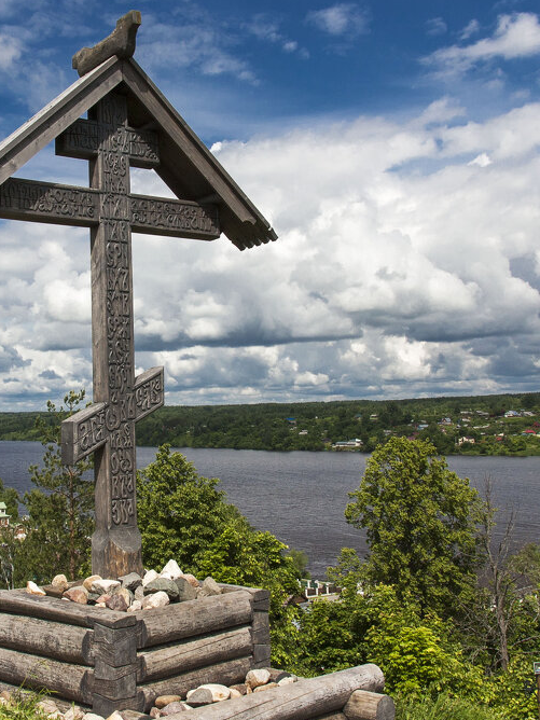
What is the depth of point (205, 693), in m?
5.504
